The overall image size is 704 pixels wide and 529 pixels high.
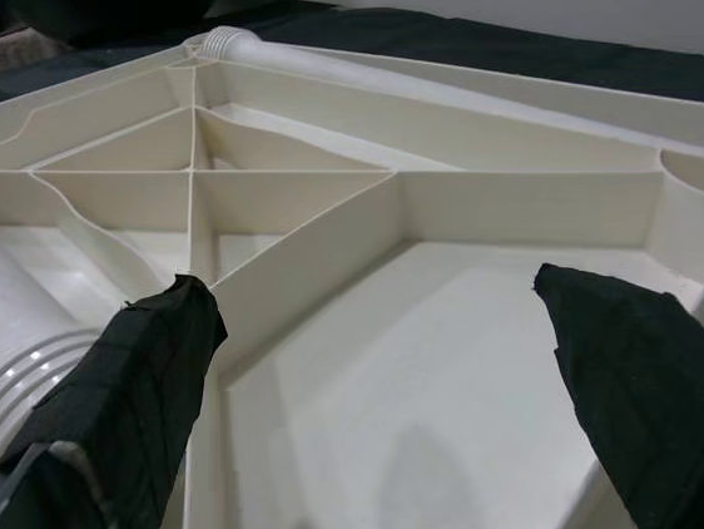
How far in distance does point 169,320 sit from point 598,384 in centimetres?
6.8

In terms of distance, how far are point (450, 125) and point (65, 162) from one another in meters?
0.212

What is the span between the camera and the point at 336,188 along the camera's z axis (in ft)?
0.740

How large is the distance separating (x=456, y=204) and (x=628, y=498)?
0.507ft

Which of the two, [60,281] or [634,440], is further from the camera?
[60,281]

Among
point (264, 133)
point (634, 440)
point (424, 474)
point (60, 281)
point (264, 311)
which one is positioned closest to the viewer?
point (634, 440)

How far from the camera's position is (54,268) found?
0.239 metres

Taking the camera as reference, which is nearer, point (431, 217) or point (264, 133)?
point (431, 217)

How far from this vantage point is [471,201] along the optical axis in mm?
215

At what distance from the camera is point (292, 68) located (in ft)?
1.167

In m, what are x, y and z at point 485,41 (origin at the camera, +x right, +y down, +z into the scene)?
(0.123, -0.206, 0.463)

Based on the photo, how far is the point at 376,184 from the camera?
0.697ft

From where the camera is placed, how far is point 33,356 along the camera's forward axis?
0.139 meters

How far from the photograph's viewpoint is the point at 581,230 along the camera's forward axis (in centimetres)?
20.9

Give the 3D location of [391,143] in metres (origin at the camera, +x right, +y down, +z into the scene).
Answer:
(0.023, -0.072, 0.299)

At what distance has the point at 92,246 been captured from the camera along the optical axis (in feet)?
0.772

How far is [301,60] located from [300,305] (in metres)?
0.222

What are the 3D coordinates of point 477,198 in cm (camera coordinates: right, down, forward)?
(5.3, -2.8, 21.4)

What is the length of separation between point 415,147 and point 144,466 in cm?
24.5

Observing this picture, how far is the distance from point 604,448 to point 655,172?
14.6 cm

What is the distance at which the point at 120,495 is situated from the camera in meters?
0.063

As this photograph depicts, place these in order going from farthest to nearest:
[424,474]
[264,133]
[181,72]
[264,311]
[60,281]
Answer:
[181,72] > [264,133] > [60,281] > [264,311] > [424,474]
